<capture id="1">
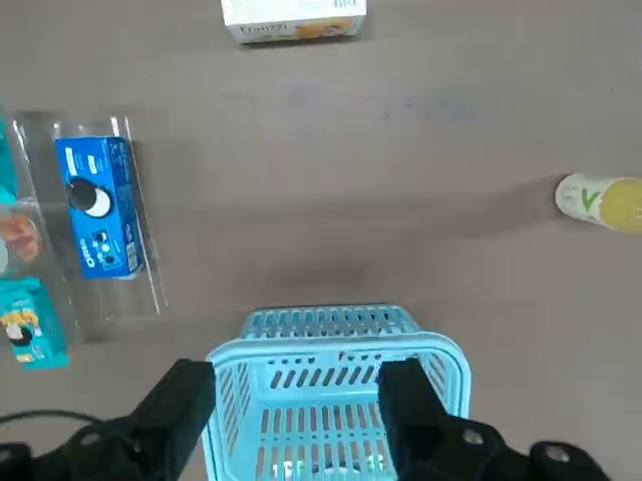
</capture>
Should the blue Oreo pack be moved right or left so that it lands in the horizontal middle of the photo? right
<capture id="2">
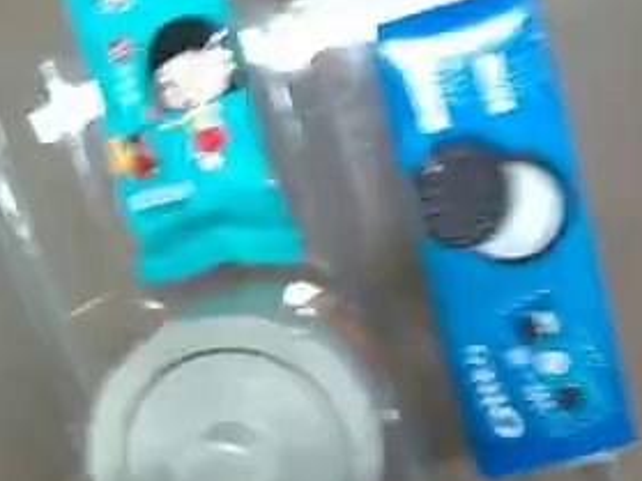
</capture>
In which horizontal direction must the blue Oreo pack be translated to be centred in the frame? left
